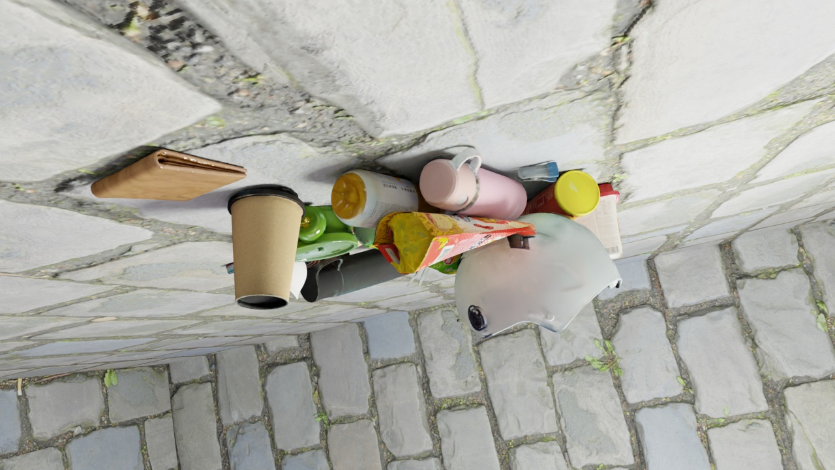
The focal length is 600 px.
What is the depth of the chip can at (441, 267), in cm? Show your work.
Opposite edges: (354, 234), (458, 266)
True size across the line of sight: about 16.4 cm
Size in pixels = sqrt((458 - 354)^2 + (266 - 234)^2) = 109 px
Depth = focal length * true size / size in pixels = 600 * 16.4 / 109 = 90.3 cm
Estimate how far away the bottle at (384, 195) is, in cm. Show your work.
Opposite edges: (333, 210), (438, 210)
True size across the line of sight: about 13.4 cm
Size in pixels = 438 - 333 = 105 px
Depth = focal length * true size / size in pixels = 600 * 13.4 / 105 = 76.6 cm
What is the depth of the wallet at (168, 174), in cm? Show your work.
Opposite edges: (91, 191), (246, 169)
True size across the line of sight: about 15.8 cm
Size in pixels = sqrt((246 - 91)^2 + (191 - 169)^2) = 157 px
Depth = focal length * true size / size in pixels = 600 * 15.8 / 157 = 60.4 cm
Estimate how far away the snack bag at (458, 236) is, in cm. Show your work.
Opposite edges: (375, 235), (534, 234)
True size across the line of sight: about 20.1 cm
Size in pixels = sqrt((534 - 375)^2 + (235 - 234)^2) = 159 px
Depth = focal length * true size / size in pixels = 600 * 20.1 / 159 = 75.8 cm
